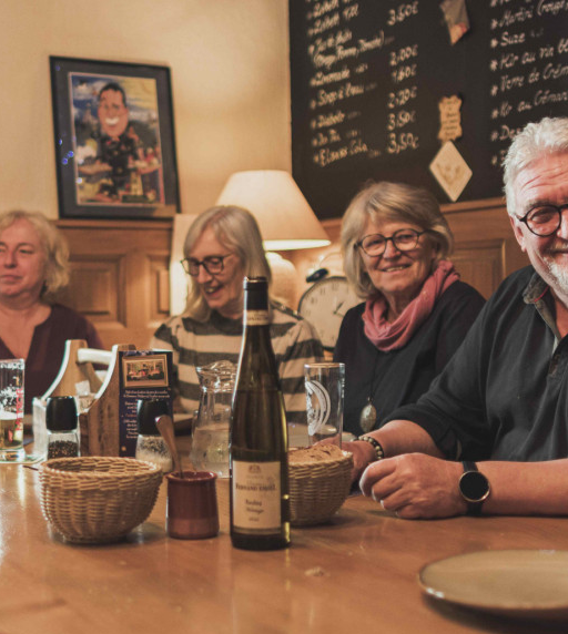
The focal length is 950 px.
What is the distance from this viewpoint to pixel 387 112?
422 cm

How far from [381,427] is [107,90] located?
314 centimetres

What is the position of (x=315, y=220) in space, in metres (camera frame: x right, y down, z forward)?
(0.14, -0.44, 4.29)

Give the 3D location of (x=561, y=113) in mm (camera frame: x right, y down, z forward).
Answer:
(975, -714, 3290)

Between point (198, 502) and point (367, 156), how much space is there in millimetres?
3308

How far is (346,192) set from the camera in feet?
14.9

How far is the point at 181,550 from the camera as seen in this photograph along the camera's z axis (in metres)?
1.19

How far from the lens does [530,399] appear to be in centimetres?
174

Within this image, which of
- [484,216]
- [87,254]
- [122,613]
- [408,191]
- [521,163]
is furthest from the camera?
[87,254]

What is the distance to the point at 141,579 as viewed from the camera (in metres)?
1.06

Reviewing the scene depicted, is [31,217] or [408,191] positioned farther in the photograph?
[31,217]

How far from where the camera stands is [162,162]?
462 cm

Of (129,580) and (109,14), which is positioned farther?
(109,14)

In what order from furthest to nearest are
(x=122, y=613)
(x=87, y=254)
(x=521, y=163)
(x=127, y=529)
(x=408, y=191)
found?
1. (x=87, y=254)
2. (x=408, y=191)
3. (x=521, y=163)
4. (x=127, y=529)
5. (x=122, y=613)

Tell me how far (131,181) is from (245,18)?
42.4 inches

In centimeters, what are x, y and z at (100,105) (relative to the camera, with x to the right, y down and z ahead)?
(-86, -99, 448)

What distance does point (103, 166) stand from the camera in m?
4.49

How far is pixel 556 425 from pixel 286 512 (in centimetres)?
67

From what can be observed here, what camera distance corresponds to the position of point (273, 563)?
3.65 ft

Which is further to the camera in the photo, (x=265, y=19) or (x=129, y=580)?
(x=265, y=19)

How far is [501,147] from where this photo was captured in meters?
3.54

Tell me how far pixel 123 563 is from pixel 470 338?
1.04 m

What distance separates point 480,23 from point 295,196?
3.70ft
